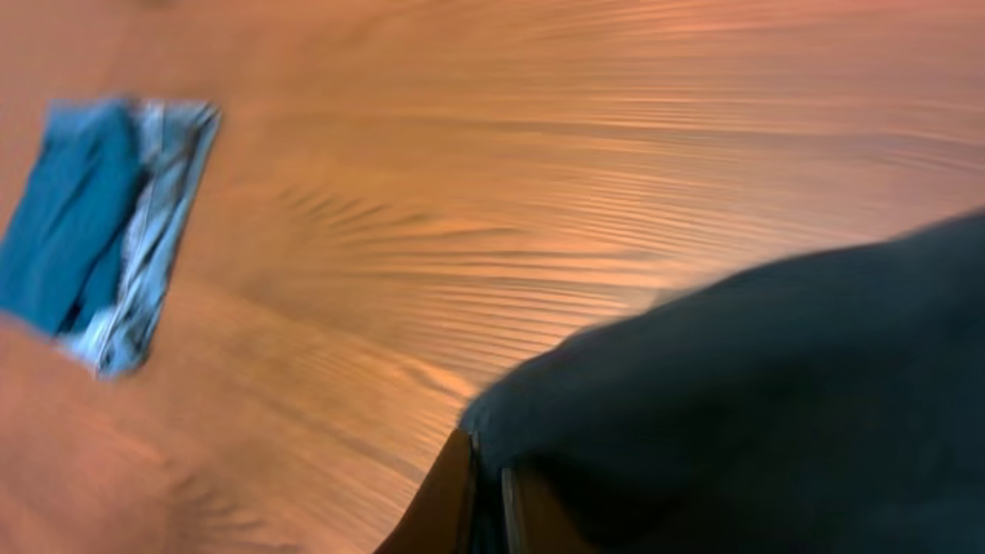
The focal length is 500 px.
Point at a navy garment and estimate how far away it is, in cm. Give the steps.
Pixel: (63, 239)
Edges: (44, 333), (95, 107)
Apparent span = sqrt((95 - 44)**2 + (333 - 107)**2) = 232 px
Actual span ~ 24.9 cm
Depth = focal length * actual span / apparent span = 500 * 24.9 / 232 = 53.7 cm
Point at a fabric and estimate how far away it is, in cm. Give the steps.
Pixel: (176, 123)
Edges: (95, 371), (181, 103)
Apparent span = sqrt((181 - 95)**2 + (371 - 103)**2) = 281 px
Actual span ~ 29.9 cm
Depth = focal length * actual span / apparent span = 500 * 29.9 / 281 = 53.2 cm
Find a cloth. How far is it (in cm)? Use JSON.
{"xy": [750, 422], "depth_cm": 28.5}
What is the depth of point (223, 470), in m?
0.44
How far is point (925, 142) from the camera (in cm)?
29.0
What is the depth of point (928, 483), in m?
0.24
